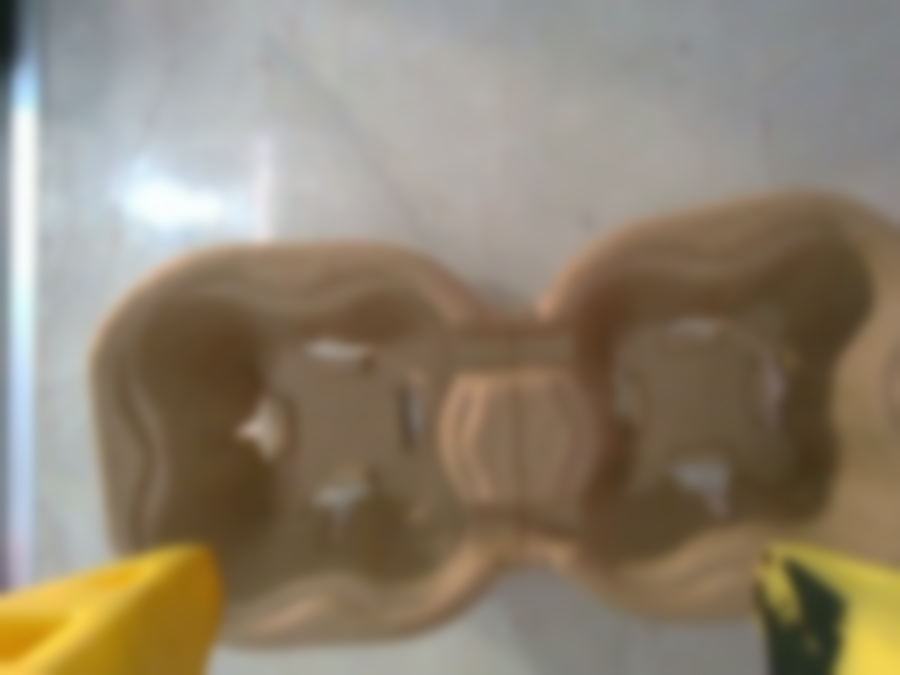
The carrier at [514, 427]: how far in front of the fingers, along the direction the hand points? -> Estimated 2.3in.
